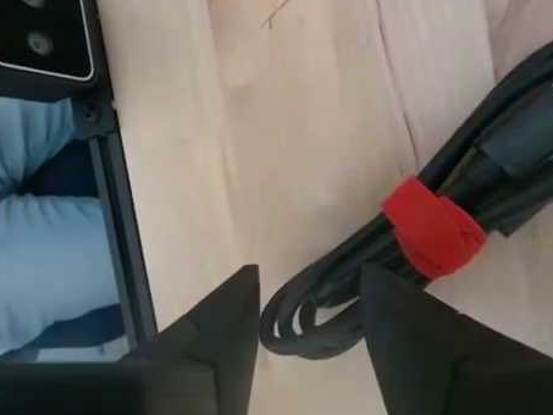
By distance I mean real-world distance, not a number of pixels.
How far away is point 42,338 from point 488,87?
0.68 metres

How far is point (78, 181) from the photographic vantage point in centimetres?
58.0

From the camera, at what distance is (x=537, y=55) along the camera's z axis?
0.10m

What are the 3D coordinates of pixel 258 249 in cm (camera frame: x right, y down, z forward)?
(-0.7, 1.7, 15.9)

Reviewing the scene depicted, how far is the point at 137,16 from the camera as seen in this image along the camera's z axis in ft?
0.56

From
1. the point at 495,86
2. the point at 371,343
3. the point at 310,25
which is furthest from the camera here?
the point at 310,25

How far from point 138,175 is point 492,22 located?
147 mm

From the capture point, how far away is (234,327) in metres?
0.07

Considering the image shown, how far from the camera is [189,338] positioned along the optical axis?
0.209ft

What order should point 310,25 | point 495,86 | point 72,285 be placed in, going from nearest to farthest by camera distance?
point 495,86 → point 310,25 → point 72,285

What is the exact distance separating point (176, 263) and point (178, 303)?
1.9 cm

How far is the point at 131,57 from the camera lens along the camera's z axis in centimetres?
17.4

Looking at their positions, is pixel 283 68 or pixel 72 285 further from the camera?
pixel 72 285

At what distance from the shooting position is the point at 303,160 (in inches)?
5.78

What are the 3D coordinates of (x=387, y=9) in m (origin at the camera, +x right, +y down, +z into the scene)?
(0.036, -0.064, 0.129)

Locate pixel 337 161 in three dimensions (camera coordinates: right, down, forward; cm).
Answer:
(2.2, -1.6, 14.1)

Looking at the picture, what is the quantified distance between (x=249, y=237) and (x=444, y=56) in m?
0.09

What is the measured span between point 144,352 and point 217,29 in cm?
13.2

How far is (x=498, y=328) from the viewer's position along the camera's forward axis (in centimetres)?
12.6

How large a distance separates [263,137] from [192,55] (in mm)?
46

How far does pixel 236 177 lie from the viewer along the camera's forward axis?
159 millimetres

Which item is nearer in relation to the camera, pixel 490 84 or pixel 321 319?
pixel 490 84

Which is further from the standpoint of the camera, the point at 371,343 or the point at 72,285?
the point at 72,285
